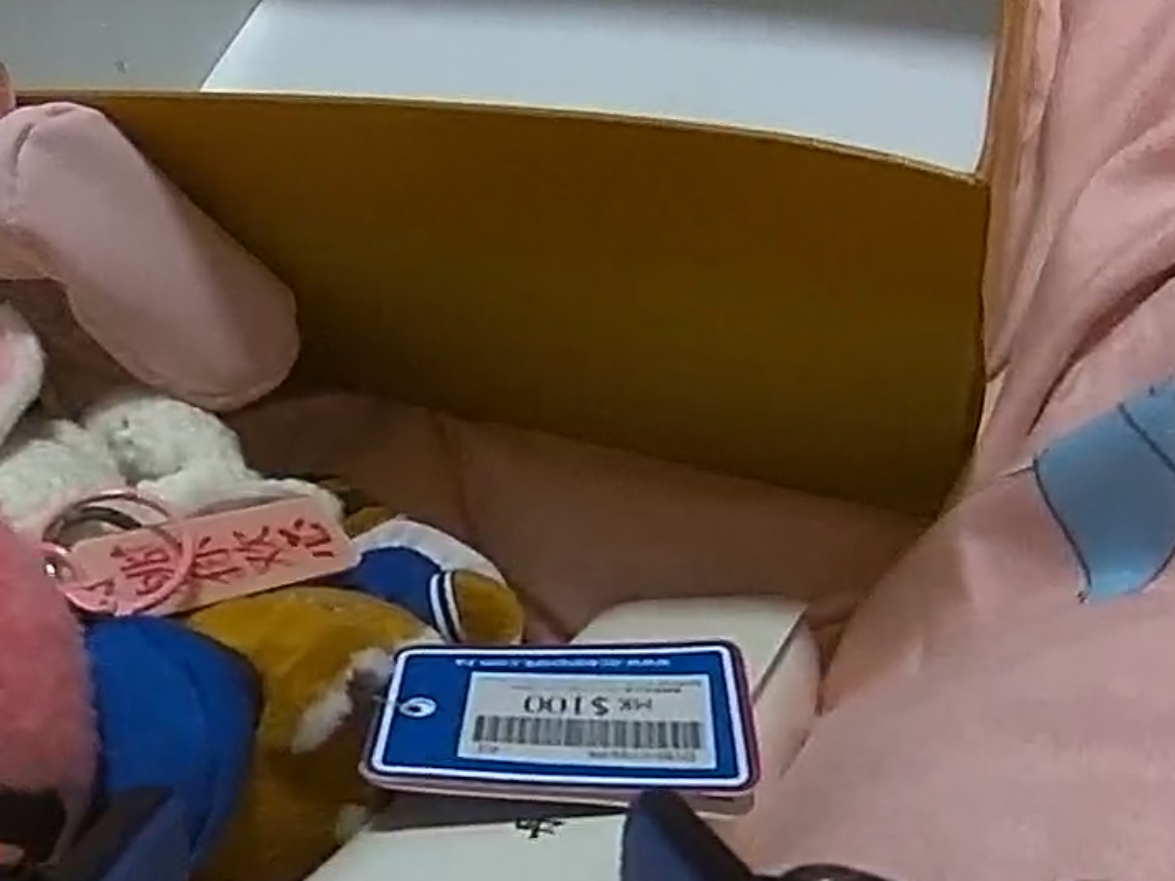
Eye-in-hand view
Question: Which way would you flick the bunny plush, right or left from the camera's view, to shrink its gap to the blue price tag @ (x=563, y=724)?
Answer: right

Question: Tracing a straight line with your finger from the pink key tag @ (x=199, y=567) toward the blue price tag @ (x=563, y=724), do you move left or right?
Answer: right

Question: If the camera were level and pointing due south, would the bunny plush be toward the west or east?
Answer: east

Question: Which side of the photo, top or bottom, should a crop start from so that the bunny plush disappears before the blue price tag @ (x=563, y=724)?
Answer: top

